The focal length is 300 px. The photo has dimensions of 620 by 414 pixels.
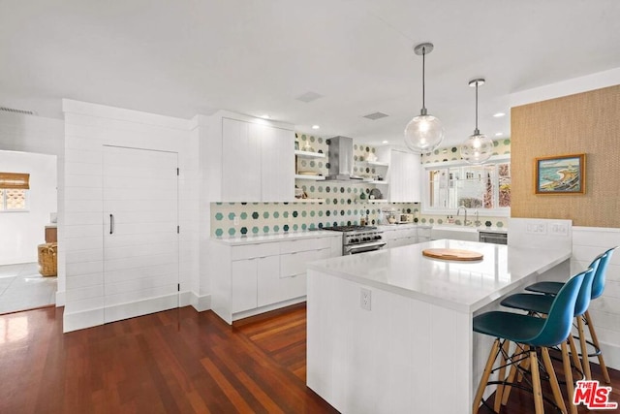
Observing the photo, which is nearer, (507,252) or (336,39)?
(336,39)

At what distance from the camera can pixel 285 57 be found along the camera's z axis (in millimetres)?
2268

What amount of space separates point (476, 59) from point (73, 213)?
162 inches

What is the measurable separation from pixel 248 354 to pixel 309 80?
8.28ft

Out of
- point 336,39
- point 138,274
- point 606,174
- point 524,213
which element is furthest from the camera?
point 138,274

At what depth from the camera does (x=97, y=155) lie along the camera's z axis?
11.1 feet

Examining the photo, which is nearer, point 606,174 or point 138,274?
point 606,174

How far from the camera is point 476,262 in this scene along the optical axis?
2172mm

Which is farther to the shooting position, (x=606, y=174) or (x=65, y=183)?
(x=65, y=183)

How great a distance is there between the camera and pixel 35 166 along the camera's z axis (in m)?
6.84

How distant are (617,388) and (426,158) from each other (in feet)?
15.2

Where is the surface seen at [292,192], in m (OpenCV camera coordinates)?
(-0.26, -0.21, 4.31)

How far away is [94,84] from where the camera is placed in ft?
9.05

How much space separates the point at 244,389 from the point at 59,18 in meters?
2.69

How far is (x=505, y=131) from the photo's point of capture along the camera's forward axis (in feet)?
14.9

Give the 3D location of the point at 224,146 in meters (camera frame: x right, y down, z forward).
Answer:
(-1.04, -0.73, 3.63)

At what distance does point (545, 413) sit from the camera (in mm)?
1947

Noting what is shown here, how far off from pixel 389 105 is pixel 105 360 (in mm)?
3755

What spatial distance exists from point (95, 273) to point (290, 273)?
2.23 m

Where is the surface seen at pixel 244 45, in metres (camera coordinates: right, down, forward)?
(-0.45, -1.12, 2.08)

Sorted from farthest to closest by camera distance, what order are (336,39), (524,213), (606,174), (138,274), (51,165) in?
(51,165), (138,274), (524,213), (606,174), (336,39)

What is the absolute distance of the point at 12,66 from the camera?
238 cm

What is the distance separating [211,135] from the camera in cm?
378
